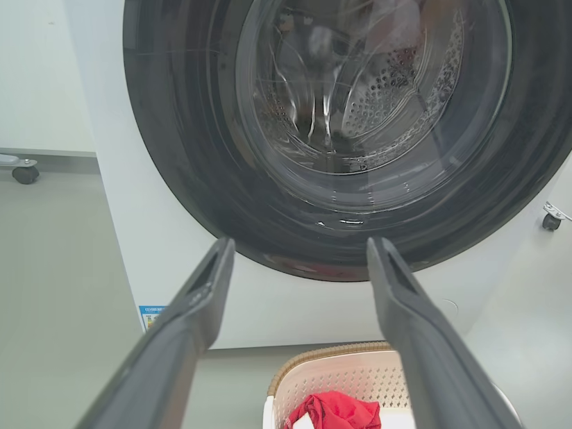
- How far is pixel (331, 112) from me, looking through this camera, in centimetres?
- 43.1cm
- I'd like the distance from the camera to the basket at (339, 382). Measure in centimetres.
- 48.1cm
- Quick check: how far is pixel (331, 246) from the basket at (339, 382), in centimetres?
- 20.8cm
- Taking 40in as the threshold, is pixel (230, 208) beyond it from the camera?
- nope
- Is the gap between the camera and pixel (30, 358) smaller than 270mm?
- nope
